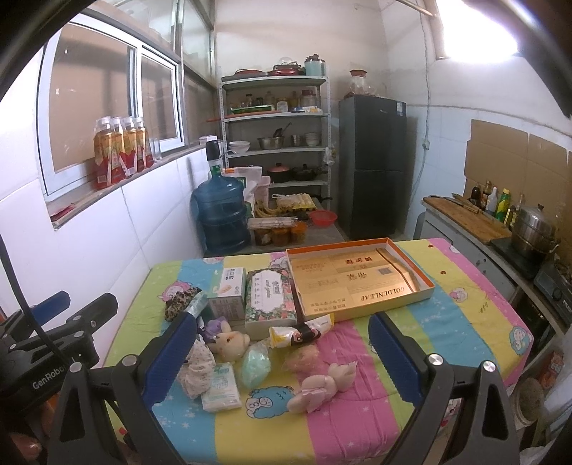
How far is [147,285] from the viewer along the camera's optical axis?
0.50 m

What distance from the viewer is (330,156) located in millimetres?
1898

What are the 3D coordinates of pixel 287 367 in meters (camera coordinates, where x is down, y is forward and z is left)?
(0.171, 0.288, -0.006)

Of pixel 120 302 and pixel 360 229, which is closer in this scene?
pixel 120 302

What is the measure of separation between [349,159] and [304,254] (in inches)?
68.22

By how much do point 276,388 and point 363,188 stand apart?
201.6 cm

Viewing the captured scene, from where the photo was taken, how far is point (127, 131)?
444 mm

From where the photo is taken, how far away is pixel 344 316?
37.9 cm

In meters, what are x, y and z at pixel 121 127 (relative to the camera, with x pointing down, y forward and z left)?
(-0.336, 0.408, 0.447)

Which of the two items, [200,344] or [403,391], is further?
[200,344]

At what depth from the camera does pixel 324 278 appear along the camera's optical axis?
1.607 feet

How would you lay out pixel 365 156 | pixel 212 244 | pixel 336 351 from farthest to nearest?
1. pixel 365 156
2. pixel 212 244
3. pixel 336 351

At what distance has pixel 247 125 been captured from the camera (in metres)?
2.01

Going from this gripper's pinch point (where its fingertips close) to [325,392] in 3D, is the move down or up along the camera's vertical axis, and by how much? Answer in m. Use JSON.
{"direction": "down", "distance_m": 0.150}

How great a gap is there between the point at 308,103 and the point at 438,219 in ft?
5.57

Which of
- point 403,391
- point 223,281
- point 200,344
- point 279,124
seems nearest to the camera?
point 403,391

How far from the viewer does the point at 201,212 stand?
1.07 m

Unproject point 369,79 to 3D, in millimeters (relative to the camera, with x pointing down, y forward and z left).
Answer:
(-1954, 1810, -991)

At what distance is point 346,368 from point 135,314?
46.0 cm

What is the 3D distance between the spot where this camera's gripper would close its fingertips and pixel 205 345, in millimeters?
219

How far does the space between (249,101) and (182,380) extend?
2.33 meters

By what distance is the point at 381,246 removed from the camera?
1.928 ft

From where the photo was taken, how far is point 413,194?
79.07 inches

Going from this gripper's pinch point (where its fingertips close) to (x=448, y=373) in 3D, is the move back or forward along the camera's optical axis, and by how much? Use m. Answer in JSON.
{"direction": "back", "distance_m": 0.074}

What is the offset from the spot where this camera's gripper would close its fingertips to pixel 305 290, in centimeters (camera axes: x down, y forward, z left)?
(4.9, 33.3, -4.5)

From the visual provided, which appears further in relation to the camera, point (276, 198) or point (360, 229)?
point (360, 229)

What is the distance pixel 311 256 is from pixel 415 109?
217.8 cm
